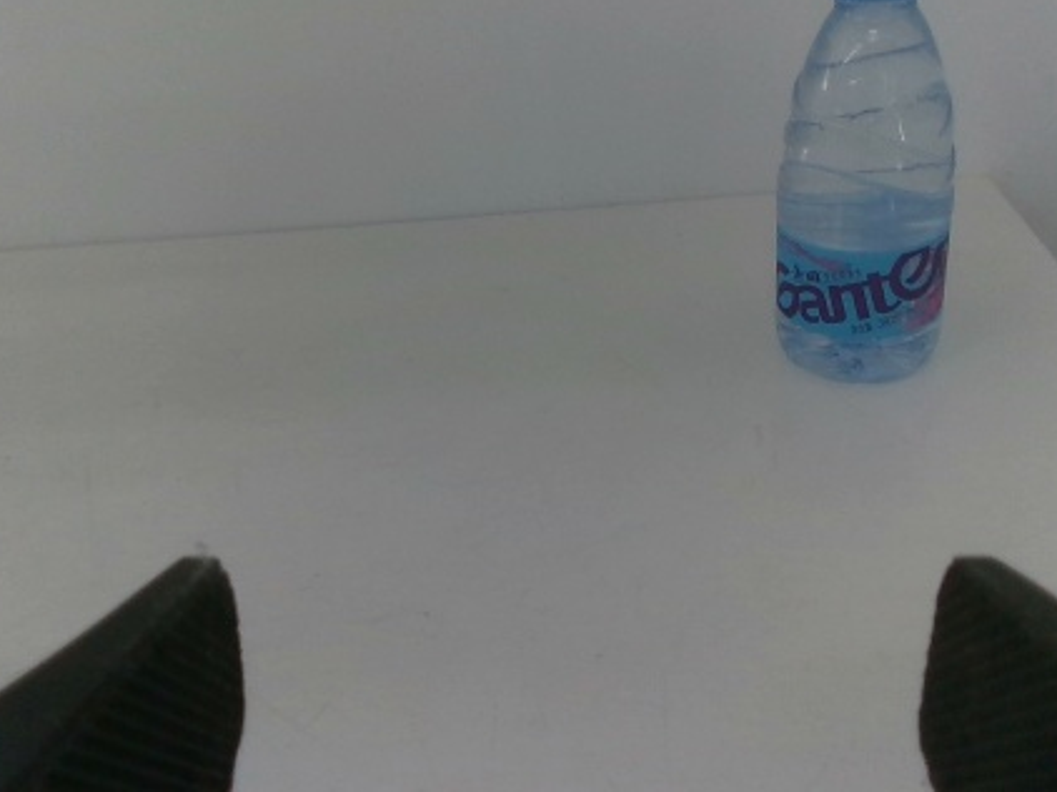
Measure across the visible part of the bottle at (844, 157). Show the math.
True span ≈ 5.9 cm
Edges: (785, 157), (953, 157)
Span in the image = 953 - 785 = 168 px
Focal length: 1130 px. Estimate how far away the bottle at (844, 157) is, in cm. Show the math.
Depth = focal length * true span / span in the image = 1130 * 5.9 / 168 = 39.7 cm
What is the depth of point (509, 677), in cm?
33.8
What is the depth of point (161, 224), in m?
0.654
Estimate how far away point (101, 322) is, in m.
0.564
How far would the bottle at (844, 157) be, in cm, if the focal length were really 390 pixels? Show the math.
Depth = focal length * true span / span in the image = 390 * 5.9 / 168 = 13.7 cm
